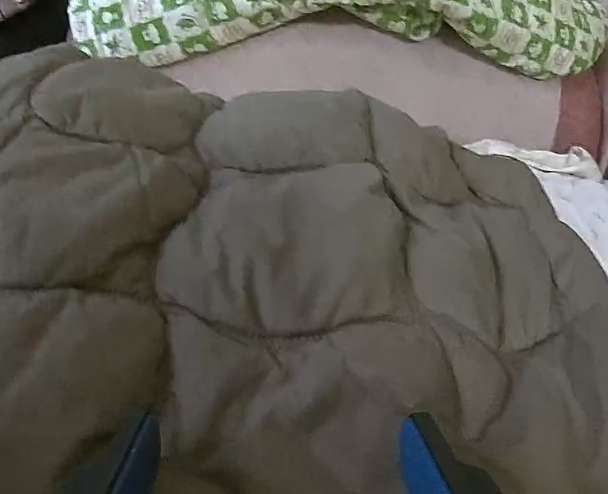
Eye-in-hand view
Please report the distance between the lens and the surface at (555, 103). Roughly is fine.
63 centimeters from the camera.
the camera and the surface at (454, 115) more than 40 centimeters apart? Return a boolean.
true
Please tell me the depth of the surface at (555, 308) as seen from the camera. Roughly is fine.
20 centimeters.
Range to the surface at (426, 161)? Roughly is fine.
26 centimeters, roughly.
What is the depth value of the surface at (23, 62)? Roughly is fine.
That's 24 centimeters.
What is the distance between the camera and the surface at (465, 134)? Roughly is fine.
Approximately 65 centimeters.
How far off is the surface at (282, 176) from whoever took this picture? Roughly is fine.
About 22 centimeters from the camera.
